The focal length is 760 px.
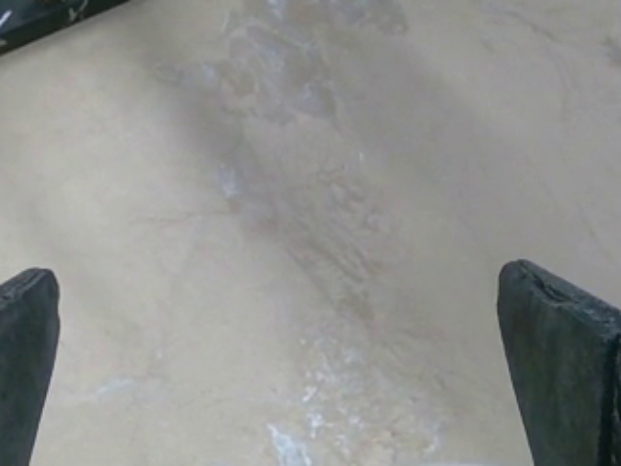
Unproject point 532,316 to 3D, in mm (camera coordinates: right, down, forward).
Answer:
(38, 14, 131)

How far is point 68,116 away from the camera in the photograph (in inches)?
17.42

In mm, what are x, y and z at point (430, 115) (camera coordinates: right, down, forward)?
(76, -75, 485)

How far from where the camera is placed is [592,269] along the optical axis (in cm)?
46.9

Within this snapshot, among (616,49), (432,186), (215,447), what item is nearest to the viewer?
(215,447)

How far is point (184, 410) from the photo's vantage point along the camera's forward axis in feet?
1.316

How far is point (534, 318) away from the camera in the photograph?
13.0cm

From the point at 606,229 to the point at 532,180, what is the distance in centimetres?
5.4

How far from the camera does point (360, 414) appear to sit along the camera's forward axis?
0.417m

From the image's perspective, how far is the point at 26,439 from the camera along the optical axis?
0.131 meters

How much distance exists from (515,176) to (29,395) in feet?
1.297

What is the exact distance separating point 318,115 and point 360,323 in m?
0.132

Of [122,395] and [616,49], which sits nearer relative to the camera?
[122,395]

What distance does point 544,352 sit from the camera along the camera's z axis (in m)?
0.126

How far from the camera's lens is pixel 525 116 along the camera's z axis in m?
0.496

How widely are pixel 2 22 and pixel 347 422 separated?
304 millimetres

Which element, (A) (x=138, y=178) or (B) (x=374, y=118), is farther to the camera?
(B) (x=374, y=118)

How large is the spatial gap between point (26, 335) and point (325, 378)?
30.0cm

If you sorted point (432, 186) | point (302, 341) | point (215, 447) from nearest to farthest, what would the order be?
1. point (215, 447)
2. point (302, 341)
3. point (432, 186)

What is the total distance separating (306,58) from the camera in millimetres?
482

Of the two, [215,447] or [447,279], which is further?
[447,279]

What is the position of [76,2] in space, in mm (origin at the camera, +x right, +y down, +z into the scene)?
(-143, -140, 449)

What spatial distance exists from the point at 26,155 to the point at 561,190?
0.327 metres
